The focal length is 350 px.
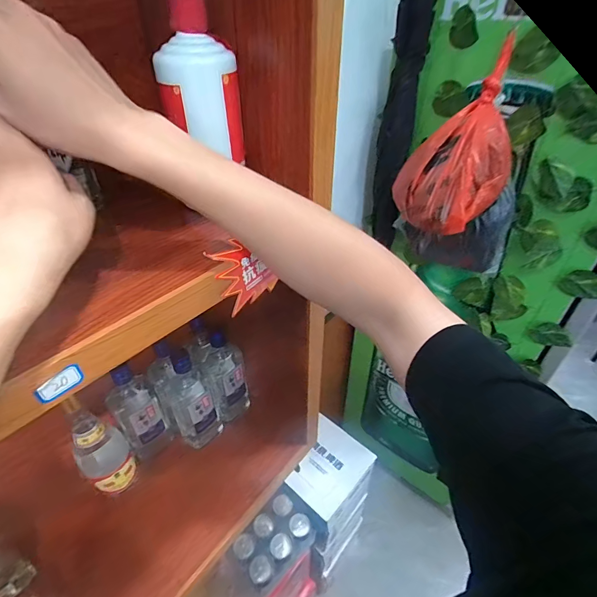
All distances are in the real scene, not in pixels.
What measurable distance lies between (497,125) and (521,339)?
1.719 ft

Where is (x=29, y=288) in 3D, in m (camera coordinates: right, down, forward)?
(-0.151, -0.006, 0.199)

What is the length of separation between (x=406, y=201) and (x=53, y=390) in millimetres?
679

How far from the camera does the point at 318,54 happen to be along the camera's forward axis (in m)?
0.298

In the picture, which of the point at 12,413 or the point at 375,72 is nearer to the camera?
the point at 12,413

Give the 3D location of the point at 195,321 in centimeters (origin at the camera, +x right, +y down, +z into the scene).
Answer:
(-18.7, 4.3, 64.1)

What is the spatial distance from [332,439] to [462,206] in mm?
756

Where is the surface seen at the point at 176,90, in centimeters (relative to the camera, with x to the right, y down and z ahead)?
(-11.0, -18.8, 31.8)

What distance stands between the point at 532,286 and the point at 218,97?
75.5 centimetres

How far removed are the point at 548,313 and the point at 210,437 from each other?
31.13 inches

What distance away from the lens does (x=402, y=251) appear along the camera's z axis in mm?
963

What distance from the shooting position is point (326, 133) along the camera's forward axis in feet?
1.135

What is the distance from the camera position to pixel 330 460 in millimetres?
1020

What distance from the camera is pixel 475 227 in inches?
28.76

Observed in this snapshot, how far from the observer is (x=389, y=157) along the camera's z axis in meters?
0.835

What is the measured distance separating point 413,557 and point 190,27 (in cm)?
173.2

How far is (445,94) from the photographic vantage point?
2.364 feet

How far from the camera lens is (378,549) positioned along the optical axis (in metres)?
1.428

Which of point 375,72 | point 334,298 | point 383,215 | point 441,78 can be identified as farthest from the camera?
point 383,215

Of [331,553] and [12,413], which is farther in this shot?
[331,553]

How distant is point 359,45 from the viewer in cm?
81.3

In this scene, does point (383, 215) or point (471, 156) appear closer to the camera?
point (471, 156)

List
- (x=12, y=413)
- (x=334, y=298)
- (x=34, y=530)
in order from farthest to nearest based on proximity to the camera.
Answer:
1. (x=34, y=530)
2. (x=334, y=298)
3. (x=12, y=413)
